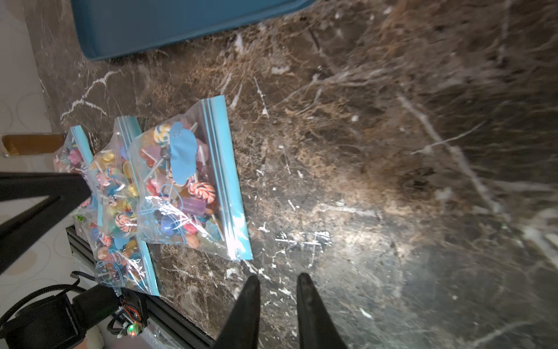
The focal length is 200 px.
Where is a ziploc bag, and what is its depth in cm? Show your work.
Pixel: (190, 210)
Opposite edges: (172, 117), (195, 249)
Apparent size = √((195 - 172)² + (249 - 117)²) = 134 px
Physical size ≈ 13.9 cm
Distance = focal length · physical size / apparent size = 200 · 13.9 / 134 = 20.7 cm
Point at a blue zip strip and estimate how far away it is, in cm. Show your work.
Pixel: (216, 115)
Opposite edges: (212, 98), (240, 259)
Apparent size = √((240 - 212)² + (259 - 98)²) = 163 px
Physical size ≈ 15.8 cm
Distance = focal length · physical size / apparent size = 200 · 15.8 / 163 = 19.4 cm
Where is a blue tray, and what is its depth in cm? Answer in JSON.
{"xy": [119, 27], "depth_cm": 24.5}
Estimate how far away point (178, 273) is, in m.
0.292
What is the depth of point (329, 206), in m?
0.155
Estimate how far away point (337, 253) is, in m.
0.159
